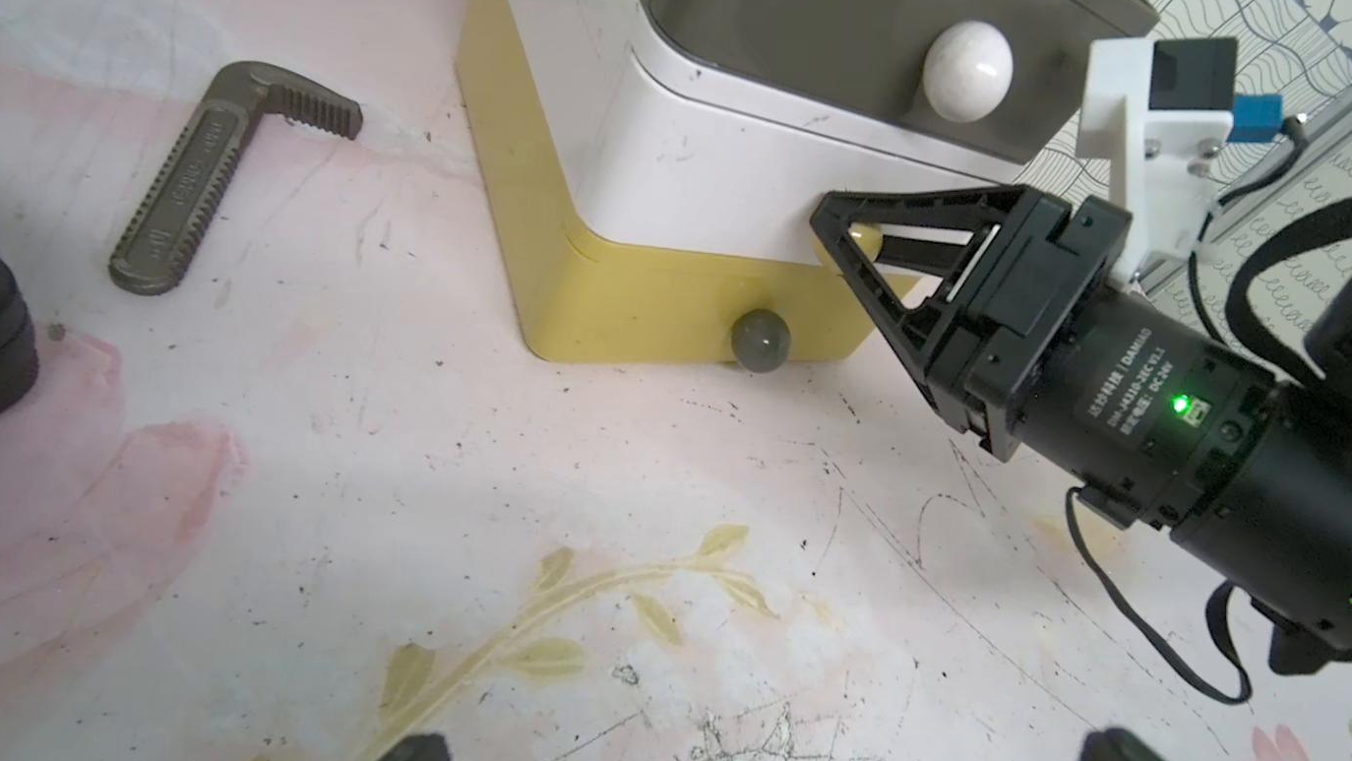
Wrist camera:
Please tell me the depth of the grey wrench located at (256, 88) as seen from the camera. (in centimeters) It's 27.8 centimeters away.
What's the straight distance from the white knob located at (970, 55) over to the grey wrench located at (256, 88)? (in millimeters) approx 287 millimeters
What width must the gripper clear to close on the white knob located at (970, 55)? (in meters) Roughly 0.028 meters.
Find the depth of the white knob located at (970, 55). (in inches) The depth is 8.4 inches.
